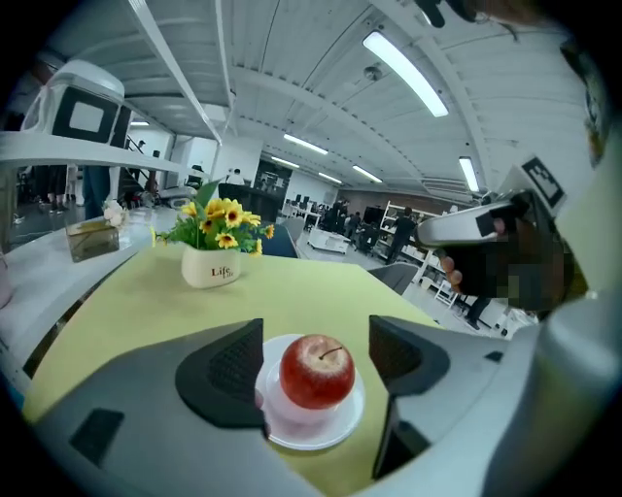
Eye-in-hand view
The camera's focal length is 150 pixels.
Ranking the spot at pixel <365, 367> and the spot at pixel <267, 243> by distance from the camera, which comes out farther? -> the spot at pixel <267, 243>
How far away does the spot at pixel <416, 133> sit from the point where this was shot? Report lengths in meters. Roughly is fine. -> 2.0 metres
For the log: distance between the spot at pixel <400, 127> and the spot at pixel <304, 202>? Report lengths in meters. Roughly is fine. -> 3.5 metres
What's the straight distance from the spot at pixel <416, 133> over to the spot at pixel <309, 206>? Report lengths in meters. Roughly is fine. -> 3.5 metres
